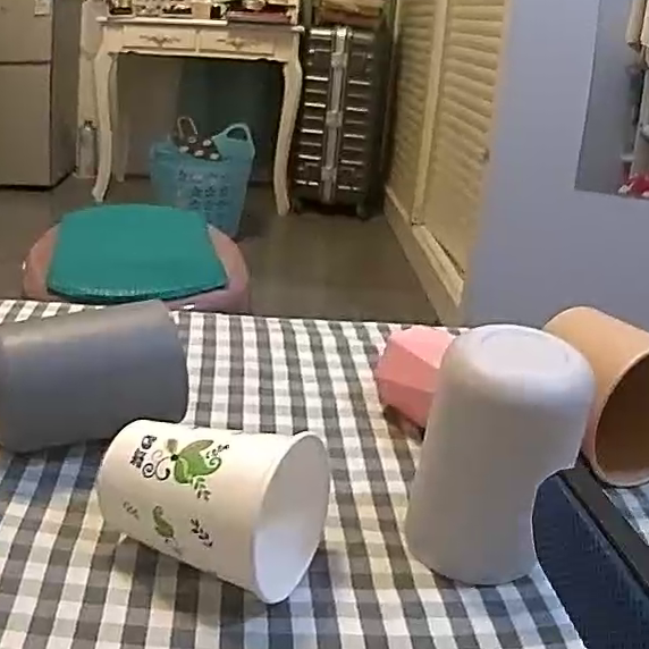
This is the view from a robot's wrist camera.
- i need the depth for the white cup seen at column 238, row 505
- Estimated at 24.3 cm.
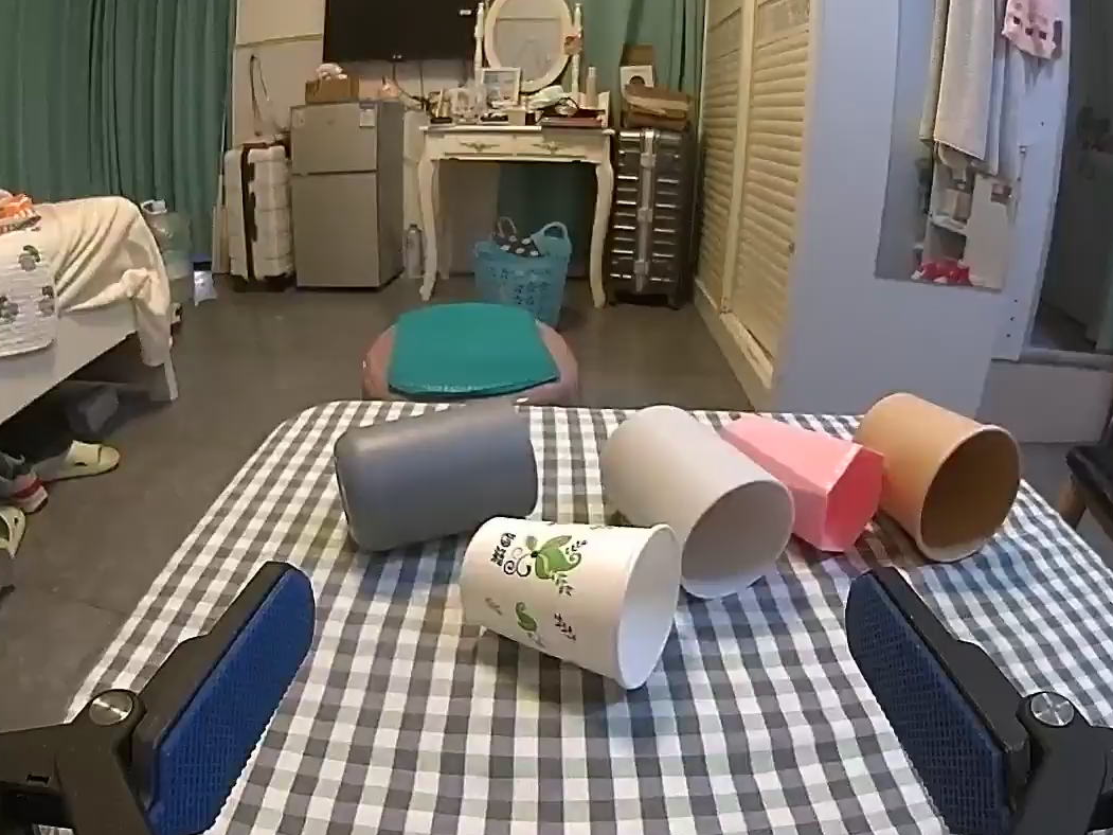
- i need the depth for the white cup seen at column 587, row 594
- Estimated at 24.0 cm.
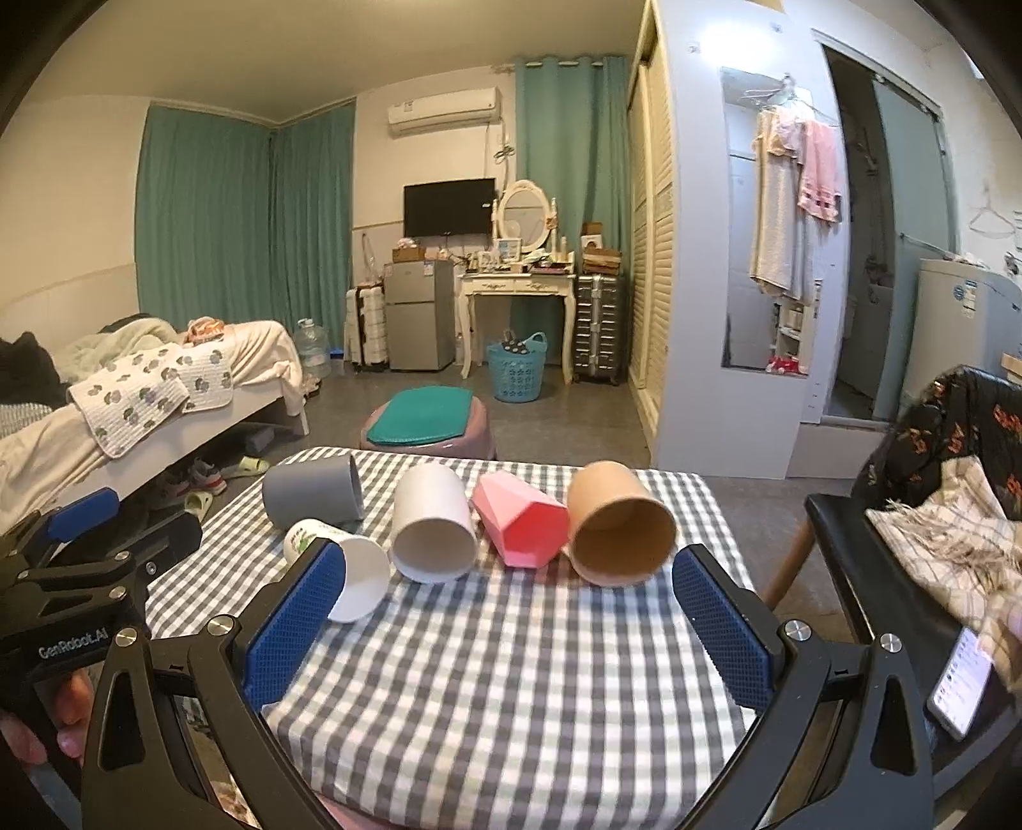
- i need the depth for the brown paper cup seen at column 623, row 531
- Estimated at 34.7 cm.
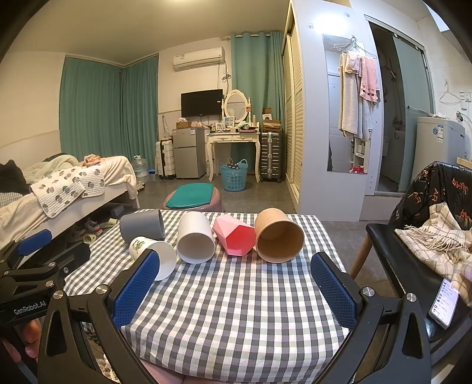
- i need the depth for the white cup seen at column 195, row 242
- Estimated at 32.8 cm.
